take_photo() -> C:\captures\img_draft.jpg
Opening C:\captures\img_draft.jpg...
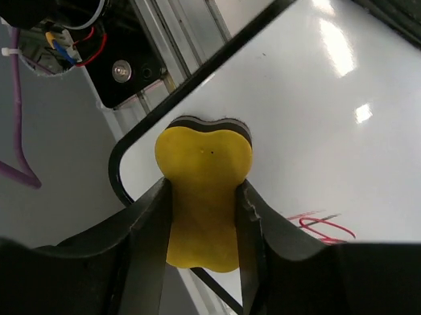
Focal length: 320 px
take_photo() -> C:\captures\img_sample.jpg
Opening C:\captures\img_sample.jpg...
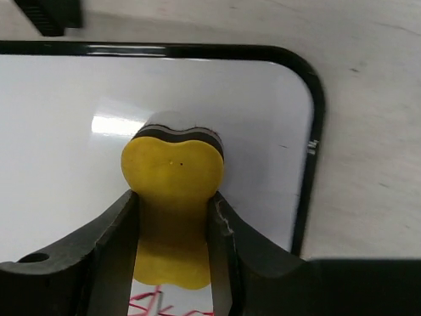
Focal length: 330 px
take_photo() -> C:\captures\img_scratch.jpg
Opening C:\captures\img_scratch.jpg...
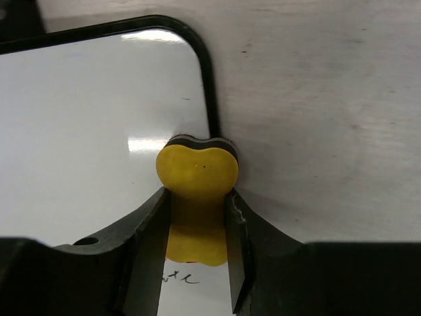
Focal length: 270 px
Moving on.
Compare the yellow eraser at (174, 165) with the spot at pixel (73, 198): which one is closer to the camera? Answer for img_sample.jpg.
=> the yellow eraser at (174, 165)
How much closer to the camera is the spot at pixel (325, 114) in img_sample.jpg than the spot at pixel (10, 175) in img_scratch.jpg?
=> 10.5 cm
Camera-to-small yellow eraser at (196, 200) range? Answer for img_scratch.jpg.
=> 13.8 cm
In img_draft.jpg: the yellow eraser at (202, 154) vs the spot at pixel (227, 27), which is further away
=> the spot at pixel (227, 27)
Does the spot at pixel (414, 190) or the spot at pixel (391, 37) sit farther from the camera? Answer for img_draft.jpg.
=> the spot at pixel (414, 190)
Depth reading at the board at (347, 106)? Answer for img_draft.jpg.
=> 13.2 cm
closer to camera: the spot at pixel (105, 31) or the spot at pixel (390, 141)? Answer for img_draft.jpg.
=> the spot at pixel (390, 141)
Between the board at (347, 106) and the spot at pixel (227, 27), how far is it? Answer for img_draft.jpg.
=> 15.1 cm
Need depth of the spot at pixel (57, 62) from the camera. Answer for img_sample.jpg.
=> 15.1 cm
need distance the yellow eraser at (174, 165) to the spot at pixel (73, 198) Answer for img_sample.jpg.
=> 7.1 cm
